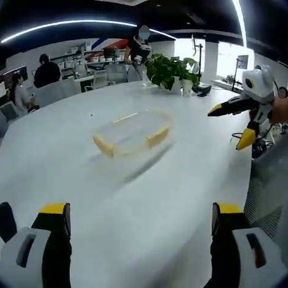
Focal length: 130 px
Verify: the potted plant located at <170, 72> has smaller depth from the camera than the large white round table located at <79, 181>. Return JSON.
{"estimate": false}
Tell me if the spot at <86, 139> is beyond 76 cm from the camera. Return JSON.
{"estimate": false}
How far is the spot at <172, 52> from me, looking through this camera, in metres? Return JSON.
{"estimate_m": 4.689}
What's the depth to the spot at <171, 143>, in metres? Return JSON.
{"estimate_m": 0.335}
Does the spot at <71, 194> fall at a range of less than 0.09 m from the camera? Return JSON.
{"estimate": false}
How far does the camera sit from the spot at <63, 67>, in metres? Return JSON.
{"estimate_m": 3.436}
